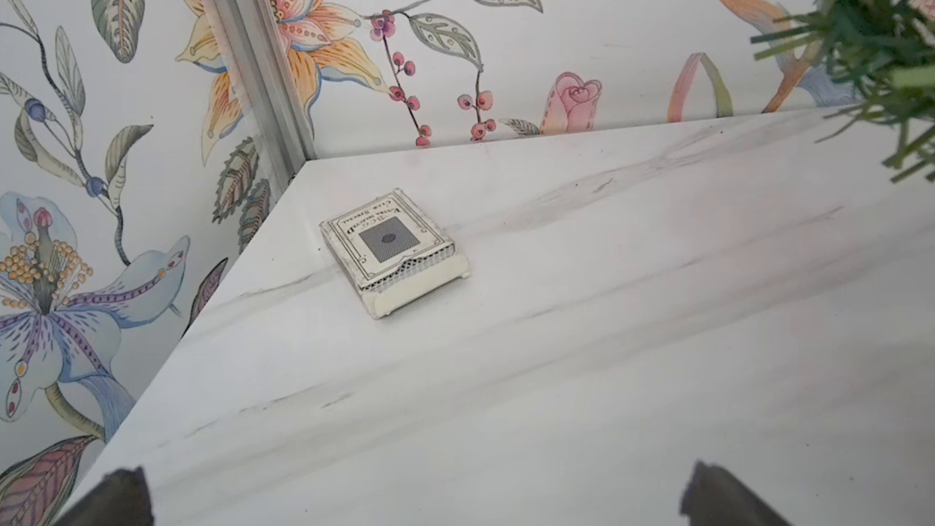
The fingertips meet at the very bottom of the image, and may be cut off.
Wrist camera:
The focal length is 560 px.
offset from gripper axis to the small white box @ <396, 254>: Left: 15 mm, down: 101 mm
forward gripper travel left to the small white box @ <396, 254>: 226 mm
